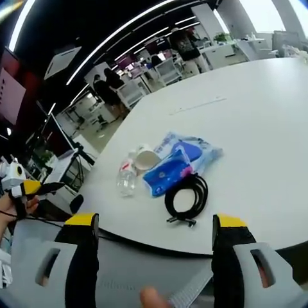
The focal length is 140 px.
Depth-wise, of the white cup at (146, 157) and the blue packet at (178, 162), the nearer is the blue packet.
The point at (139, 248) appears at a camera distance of 0.266 meters.
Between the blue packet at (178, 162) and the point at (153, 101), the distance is 0.749 meters.
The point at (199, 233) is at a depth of 0.227 meters.
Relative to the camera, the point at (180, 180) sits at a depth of 0.328 meters.
